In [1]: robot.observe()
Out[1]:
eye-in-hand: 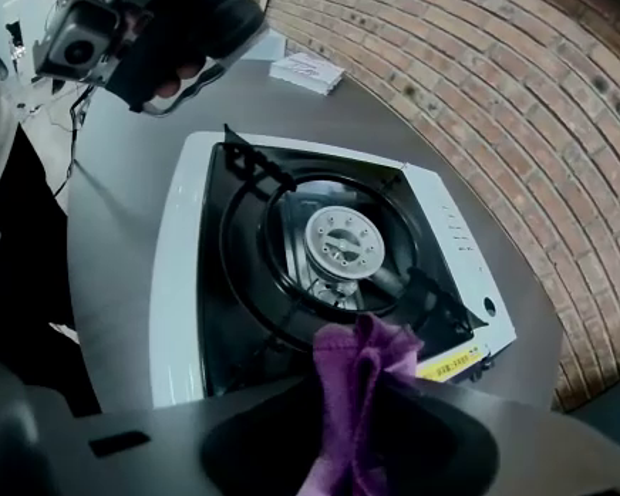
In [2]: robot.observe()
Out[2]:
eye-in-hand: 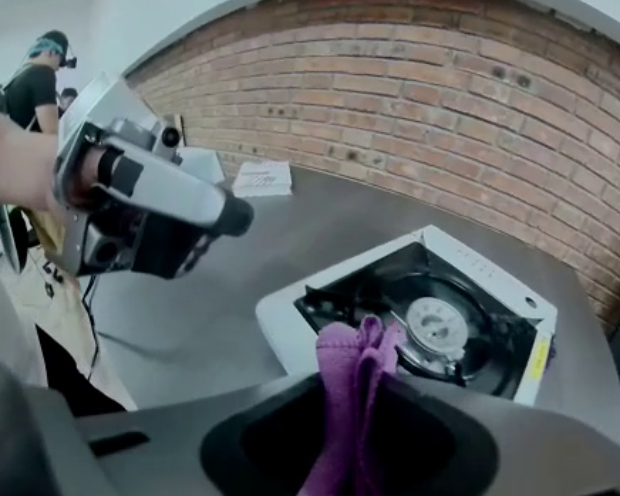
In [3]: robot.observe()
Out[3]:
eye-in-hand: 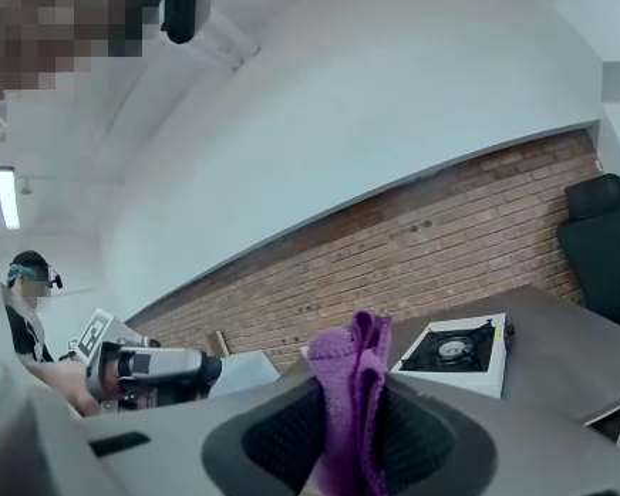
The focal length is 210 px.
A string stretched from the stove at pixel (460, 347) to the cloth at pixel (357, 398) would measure 52.1 cm.
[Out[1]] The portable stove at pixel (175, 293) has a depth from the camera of 12.1 cm.
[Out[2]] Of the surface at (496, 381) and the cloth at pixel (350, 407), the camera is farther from the surface at (496, 381).
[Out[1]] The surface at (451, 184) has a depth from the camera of 47.5 cm.
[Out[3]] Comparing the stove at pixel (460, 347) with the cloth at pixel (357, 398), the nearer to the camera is the cloth.
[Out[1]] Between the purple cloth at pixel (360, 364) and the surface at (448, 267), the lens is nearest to the purple cloth at pixel (360, 364).
